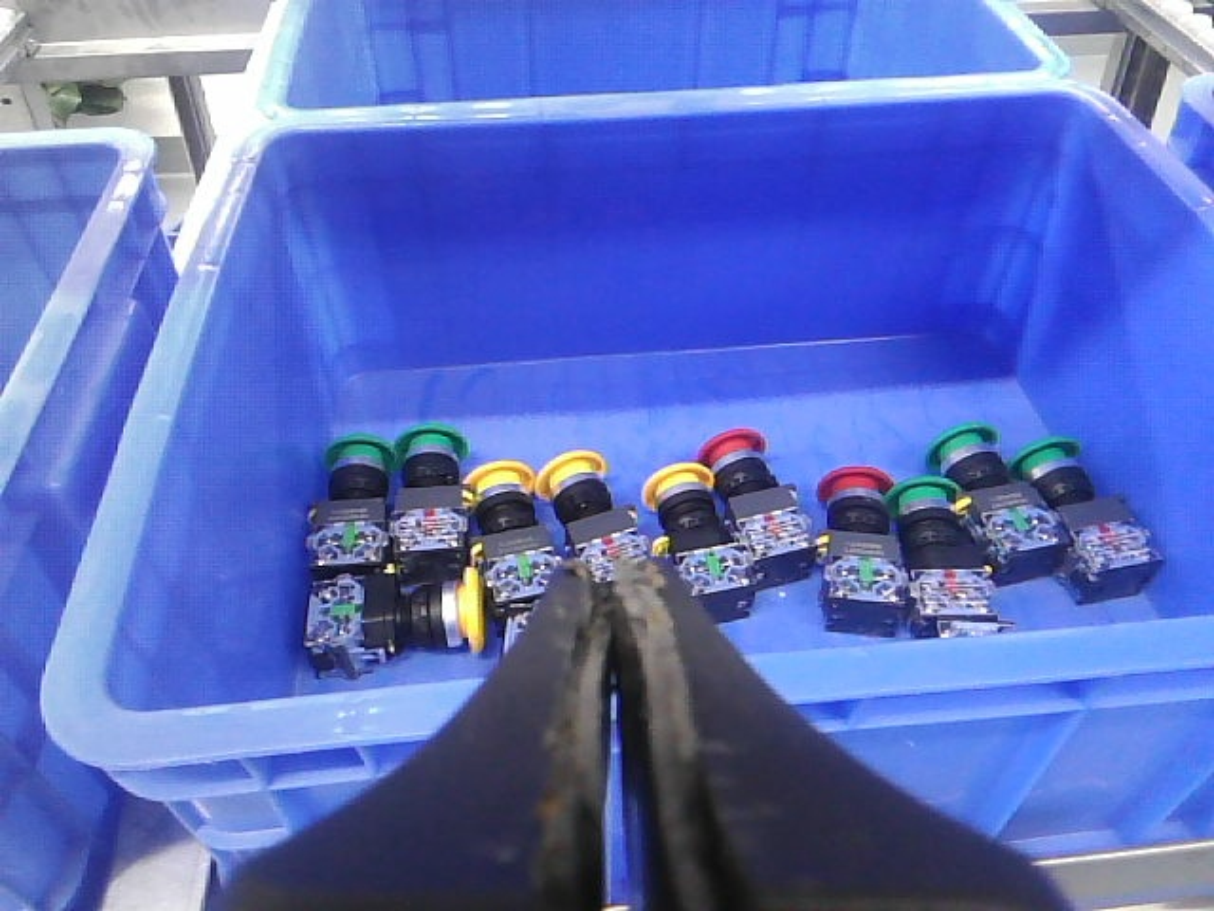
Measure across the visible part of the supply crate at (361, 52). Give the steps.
Physical span ≈ 42.9 cm
Edge pixels: (269, 58), (1046, 38)
Span in pixels = √((1046 − 269)² + (58 − 38)²) = 777 px
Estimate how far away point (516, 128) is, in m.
0.454
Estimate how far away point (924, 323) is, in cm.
57.4
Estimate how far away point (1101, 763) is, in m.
0.310
